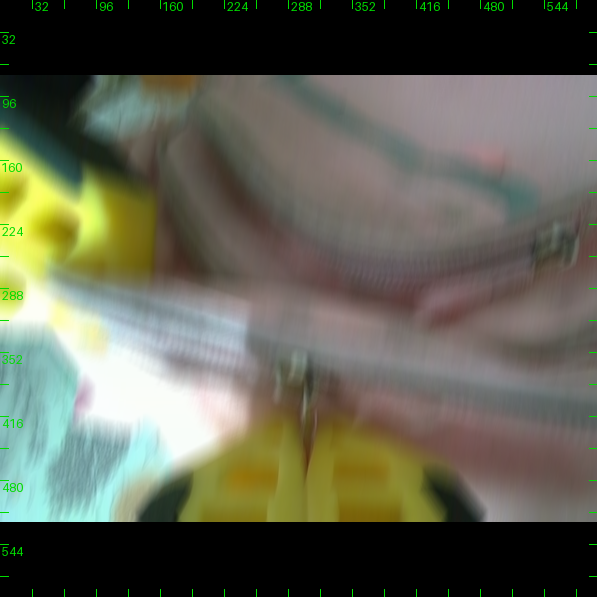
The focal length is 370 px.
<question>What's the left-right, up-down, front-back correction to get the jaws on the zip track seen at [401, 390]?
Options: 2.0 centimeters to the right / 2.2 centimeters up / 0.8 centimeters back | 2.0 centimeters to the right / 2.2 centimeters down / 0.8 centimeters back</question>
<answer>2.0 centimeters to the right / 2.2 centimeters up / 0.8 centimeters back</answer>
